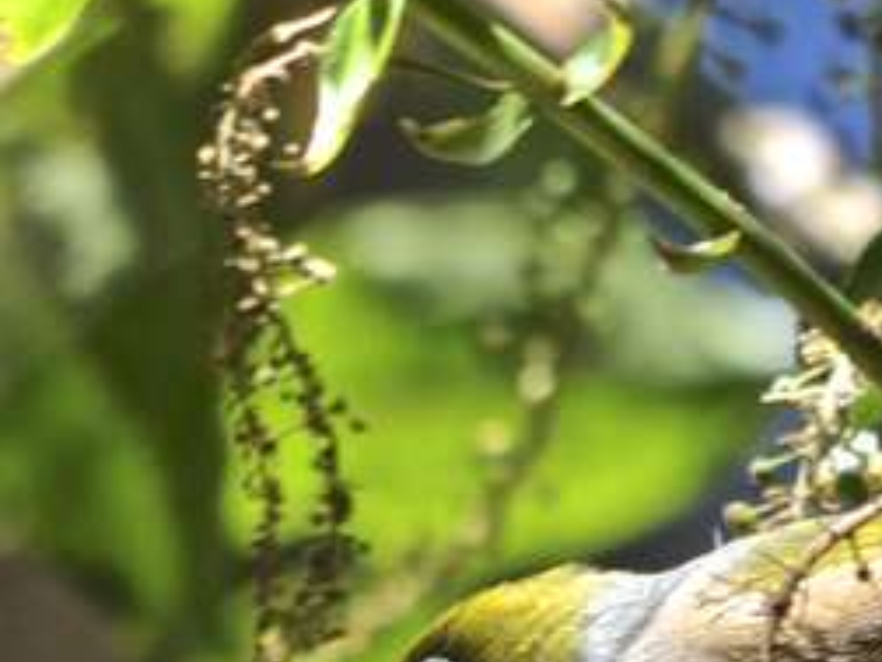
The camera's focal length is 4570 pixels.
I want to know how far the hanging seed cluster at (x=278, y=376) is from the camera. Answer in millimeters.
446 millimetres
